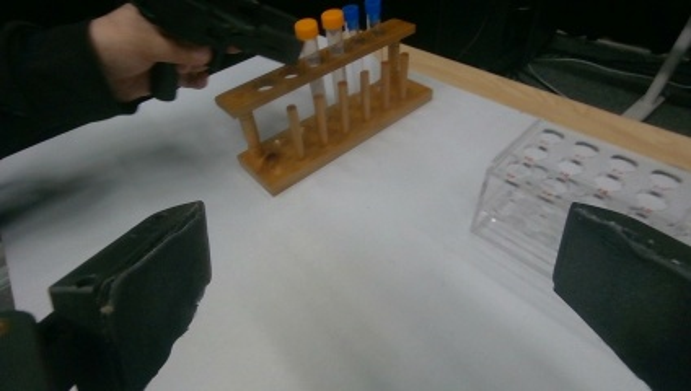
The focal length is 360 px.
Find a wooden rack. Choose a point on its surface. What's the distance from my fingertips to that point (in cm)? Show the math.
Where the fingertips would meet: pixel (372, 215), depth ≈ 11.2 cm
Wooden rack: pixel (281, 158), depth ≈ 36.2 cm
Ahead = object depth - fingertip depth = 36.2 - 11.2 = 25.0 cm
Right of the fingertips ≈ -7.4 cm
Down from the fingertips ≈ -4.3 cm
Straight-line distance = √(ahead² + right² + down²) = √(25.0² + (-7.4)² + (-4.3)²) = 26.4 cm
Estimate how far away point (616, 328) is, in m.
0.070
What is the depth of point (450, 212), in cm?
31.3
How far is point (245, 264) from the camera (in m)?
0.292
